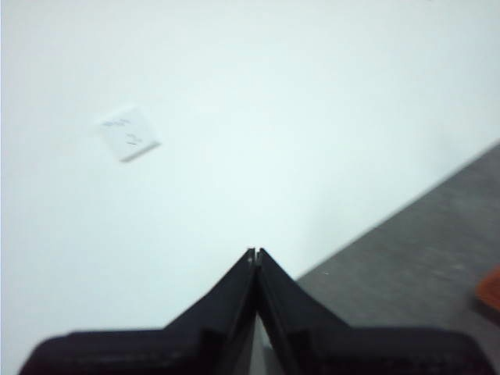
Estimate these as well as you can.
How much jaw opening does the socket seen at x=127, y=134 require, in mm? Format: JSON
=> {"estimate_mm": 95}
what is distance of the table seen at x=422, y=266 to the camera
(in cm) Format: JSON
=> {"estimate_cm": 75.4}
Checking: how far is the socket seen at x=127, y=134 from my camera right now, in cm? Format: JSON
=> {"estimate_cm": 73.4}
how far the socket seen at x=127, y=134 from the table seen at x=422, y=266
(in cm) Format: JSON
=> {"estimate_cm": 67.5}
